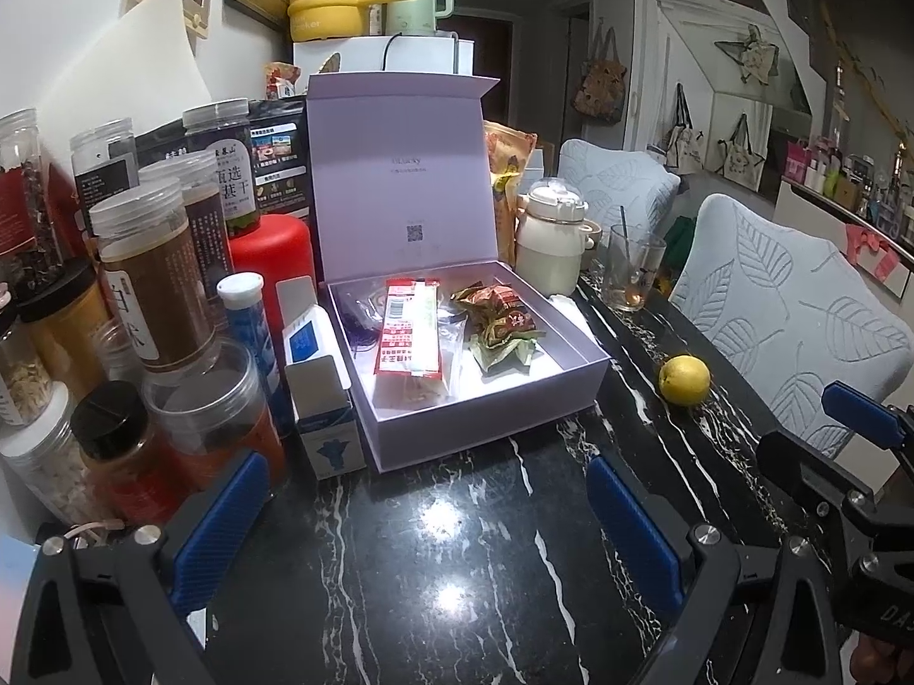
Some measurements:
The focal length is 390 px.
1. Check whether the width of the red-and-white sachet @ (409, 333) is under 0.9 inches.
no
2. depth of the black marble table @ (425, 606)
8.1 inches or so.
